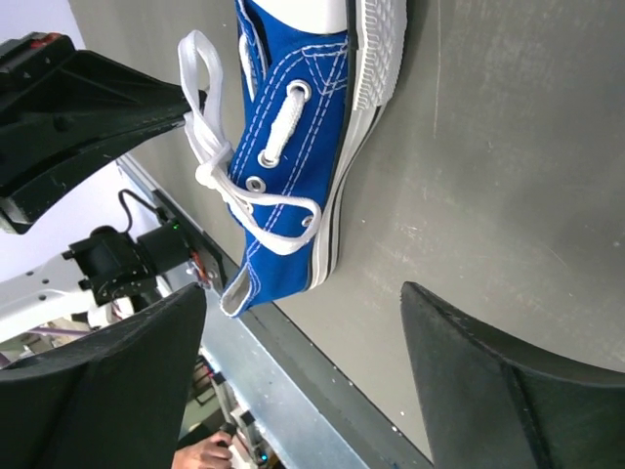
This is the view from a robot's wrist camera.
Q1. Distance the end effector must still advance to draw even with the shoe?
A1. About 6.1 cm, forward only.

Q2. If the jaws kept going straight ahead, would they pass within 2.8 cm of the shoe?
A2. No.

